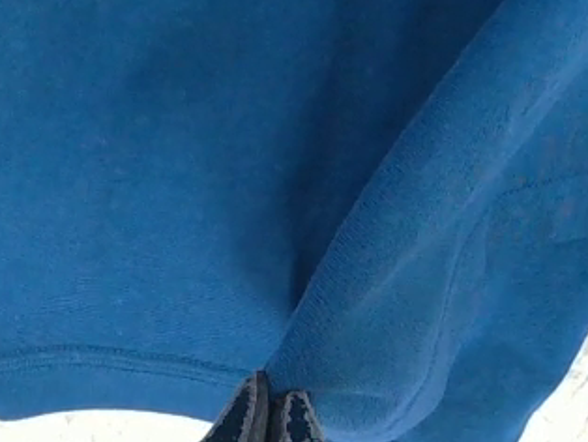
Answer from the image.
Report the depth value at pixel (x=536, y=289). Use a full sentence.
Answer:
The depth of pixel (x=536, y=289) is 9.3in.
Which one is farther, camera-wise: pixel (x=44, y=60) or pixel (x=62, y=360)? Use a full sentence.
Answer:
Between pixel (x=44, y=60) and pixel (x=62, y=360), the one lying at greater depth is pixel (x=62, y=360).
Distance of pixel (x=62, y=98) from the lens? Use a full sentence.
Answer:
In this image, the depth of pixel (x=62, y=98) is roughly 8.5in.
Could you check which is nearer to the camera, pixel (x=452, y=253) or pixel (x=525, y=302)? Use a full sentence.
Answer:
Of pixel (x=525, y=302) and pixel (x=452, y=253), the one nearer the lens is pixel (x=452, y=253).
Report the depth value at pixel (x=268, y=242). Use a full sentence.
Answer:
The range from the camera to pixel (x=268, y=242) is 9.2in.
